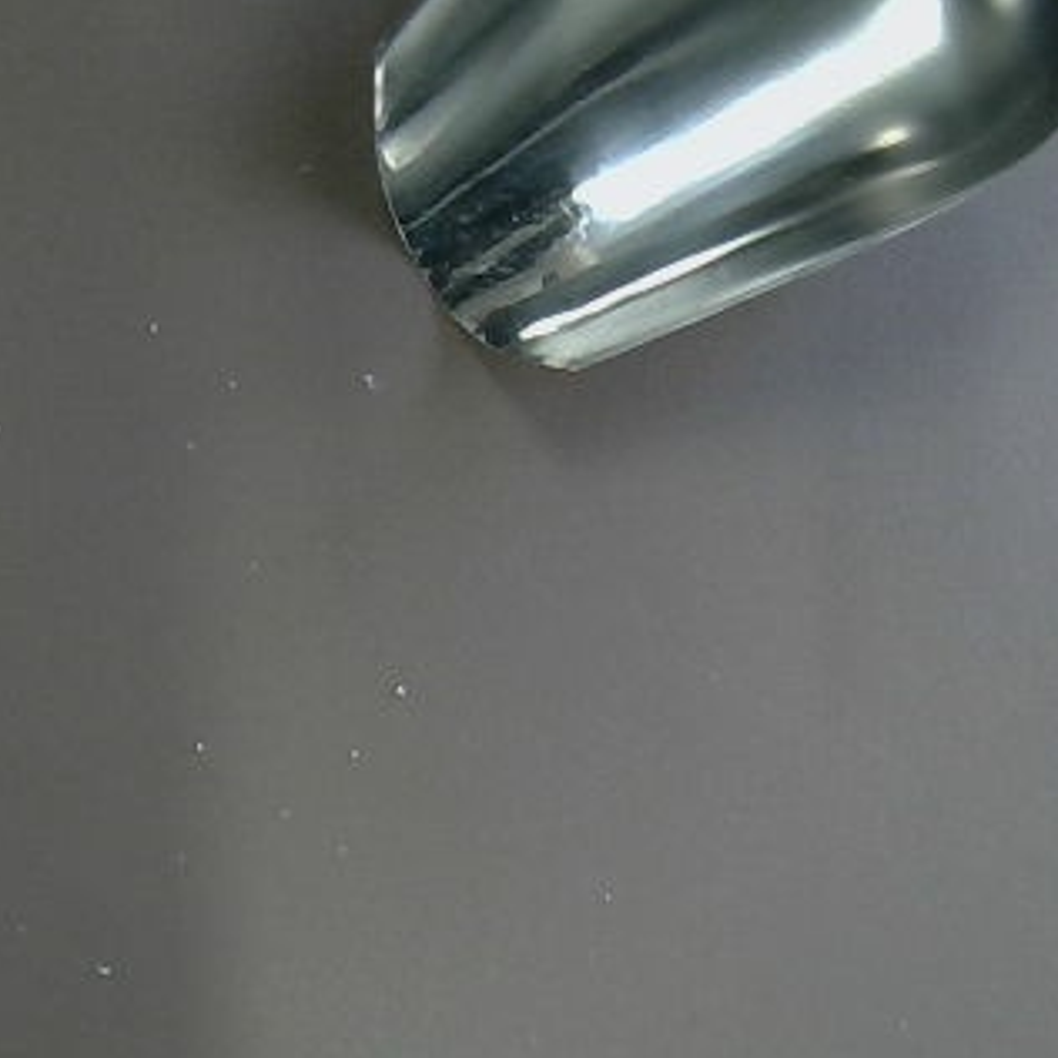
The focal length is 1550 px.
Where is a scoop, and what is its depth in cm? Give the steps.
Pixel: (634, 132)
Endpoints: (380, 154), (1022, 154)
Size in pixels = 1022 - 380 = 642 px
Physical size ≈ 12.1 cm
Depth = focal length * physical size / size in pixels = 1550 * 12.1 / 642 = 29.2 cm
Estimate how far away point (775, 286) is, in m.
0.319
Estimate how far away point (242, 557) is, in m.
0.319
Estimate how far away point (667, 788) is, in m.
0.329
